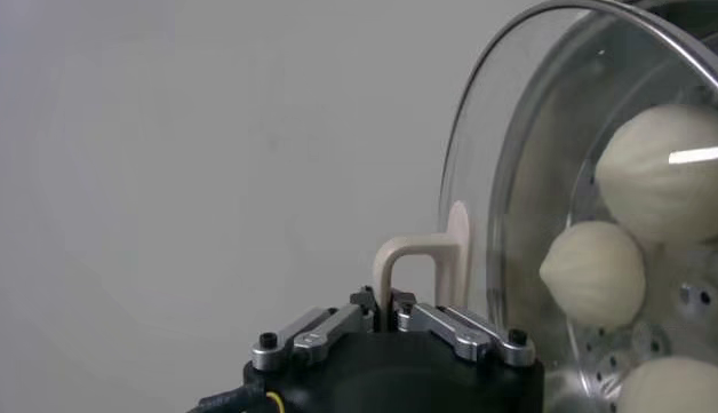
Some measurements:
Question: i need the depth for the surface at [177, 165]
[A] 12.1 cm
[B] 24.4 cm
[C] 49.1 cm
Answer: [C]

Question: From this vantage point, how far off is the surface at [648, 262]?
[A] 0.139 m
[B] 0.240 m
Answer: [B]

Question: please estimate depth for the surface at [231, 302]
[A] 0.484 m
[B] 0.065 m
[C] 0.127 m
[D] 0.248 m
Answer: [A]

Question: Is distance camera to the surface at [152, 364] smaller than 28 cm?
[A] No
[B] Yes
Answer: [A]

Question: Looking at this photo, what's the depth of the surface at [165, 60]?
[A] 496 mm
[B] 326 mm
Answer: [A]

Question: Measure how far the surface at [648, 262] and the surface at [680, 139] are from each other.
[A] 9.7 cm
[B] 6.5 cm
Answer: [A]

